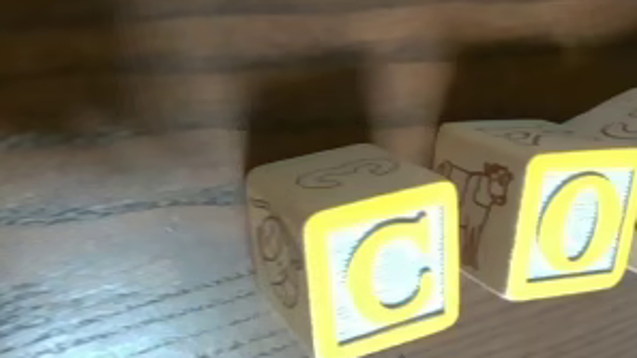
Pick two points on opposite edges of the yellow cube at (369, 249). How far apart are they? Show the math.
True size ≈ 3.9 cm
Edge pixels: (258, 273), (455, 231)
Size in the image = √((455 - 258)² + (273 - 231)²) = 201 px
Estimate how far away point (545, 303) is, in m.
0.182
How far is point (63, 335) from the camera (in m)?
0.138
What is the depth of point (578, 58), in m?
0.160
